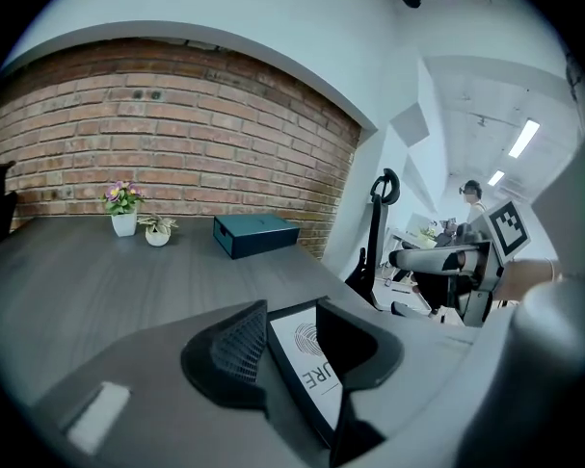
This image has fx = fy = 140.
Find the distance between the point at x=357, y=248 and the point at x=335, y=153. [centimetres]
60.8 centimetres.
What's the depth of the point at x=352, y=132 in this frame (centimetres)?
75.7 centimetres.
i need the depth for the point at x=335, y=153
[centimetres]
76.4 centimetres.
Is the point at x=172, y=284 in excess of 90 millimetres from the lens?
Yes.
